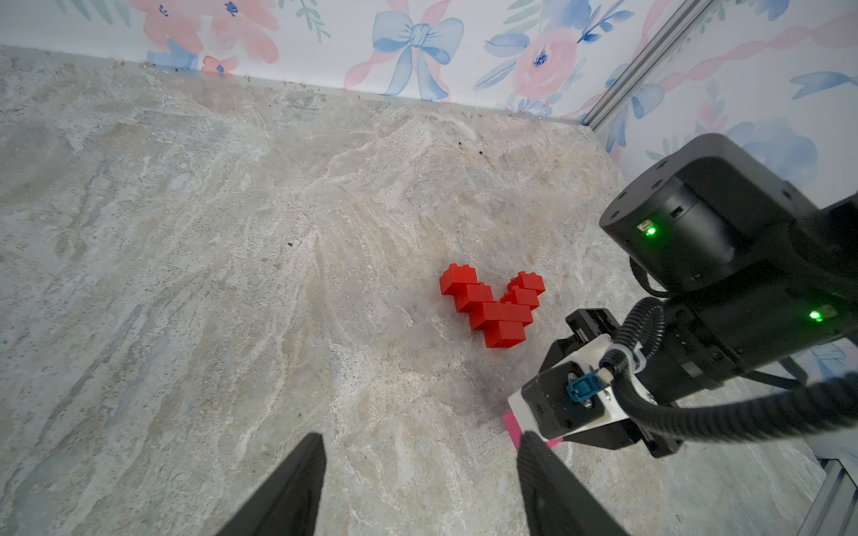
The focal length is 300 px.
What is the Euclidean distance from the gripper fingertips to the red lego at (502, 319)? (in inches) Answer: About 9.4 inches.
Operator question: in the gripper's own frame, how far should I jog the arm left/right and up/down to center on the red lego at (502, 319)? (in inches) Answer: 3.3 inches right, then 3.8 inches down.
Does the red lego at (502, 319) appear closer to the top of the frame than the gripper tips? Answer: Yes.
